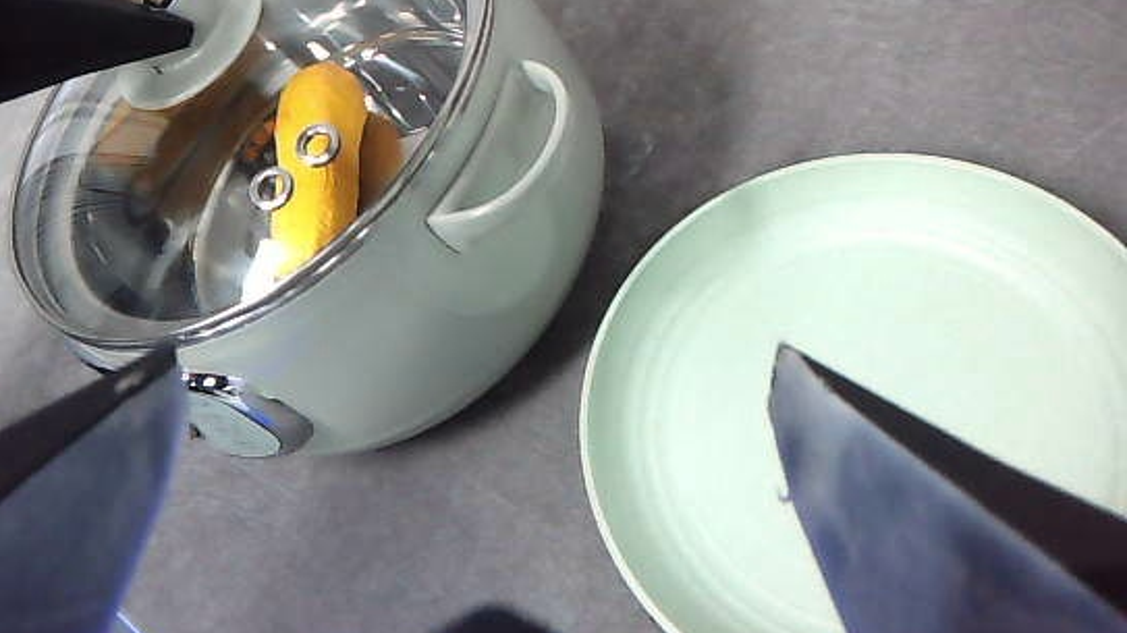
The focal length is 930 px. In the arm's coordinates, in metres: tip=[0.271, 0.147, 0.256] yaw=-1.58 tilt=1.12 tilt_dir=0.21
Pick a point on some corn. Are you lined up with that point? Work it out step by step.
Corn: pixel (320, 167)
Spot straight below the gripper: below the picture
Offset right in the picture ≈ -0.137 m
Offset up in the picture ≈ 0.200 m
Picture right, in the arm's axes = (cos(yaw), sin(yaw)) = (cos(-1.58), sin(-1.58)) = (-0.009, -1.000)
Picture up, in the arm's axes = (-sin(yaw), cos(yaw)) = (1.000, -0.009)
Move = offset right × picture right + offset up × picture up = -0.137 × (-0.009, -1.000) + 0.200 × (1.000, -0.009) = (0.201, 0.135) m
Target = tip + move = (0.271, 0.147) + (0.201, 0.135) = (0.472, 0.282) m
Length of the move = √(0.201² + 0.135²) = 0.242 m
Lined up (within 0.02 m)? 0.242 ≥ 0.02, so no
